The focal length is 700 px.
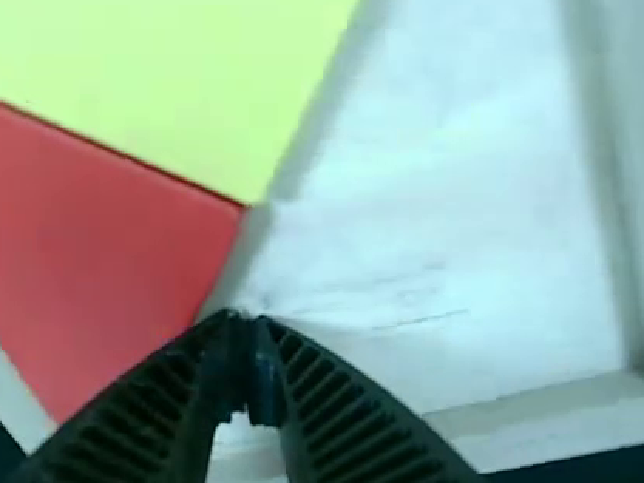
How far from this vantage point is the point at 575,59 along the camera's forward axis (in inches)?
3.71

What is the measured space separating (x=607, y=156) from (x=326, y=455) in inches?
2.25

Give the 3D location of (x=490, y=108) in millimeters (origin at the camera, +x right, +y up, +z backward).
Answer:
(23, 18, -98)

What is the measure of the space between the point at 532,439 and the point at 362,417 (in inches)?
1.52

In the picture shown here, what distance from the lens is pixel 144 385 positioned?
4.06 inches

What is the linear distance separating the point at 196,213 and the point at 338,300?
0.028m

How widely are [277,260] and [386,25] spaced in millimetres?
40

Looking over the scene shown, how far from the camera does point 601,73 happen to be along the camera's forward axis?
95 millimetres

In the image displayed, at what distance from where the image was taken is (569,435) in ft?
0.408

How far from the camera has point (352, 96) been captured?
0.098 metres

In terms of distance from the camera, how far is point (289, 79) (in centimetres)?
9.7

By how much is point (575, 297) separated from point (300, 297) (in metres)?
0.043

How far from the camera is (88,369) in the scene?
12.2 cm

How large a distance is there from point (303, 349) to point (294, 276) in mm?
12

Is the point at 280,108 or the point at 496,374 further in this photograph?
the point at 496,374

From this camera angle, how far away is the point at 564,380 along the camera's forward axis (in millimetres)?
122

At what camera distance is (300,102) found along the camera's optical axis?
3.88 inches

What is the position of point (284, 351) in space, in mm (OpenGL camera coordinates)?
(-6, -18, -114)

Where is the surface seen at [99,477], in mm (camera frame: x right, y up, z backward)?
(-28, -30, -89)
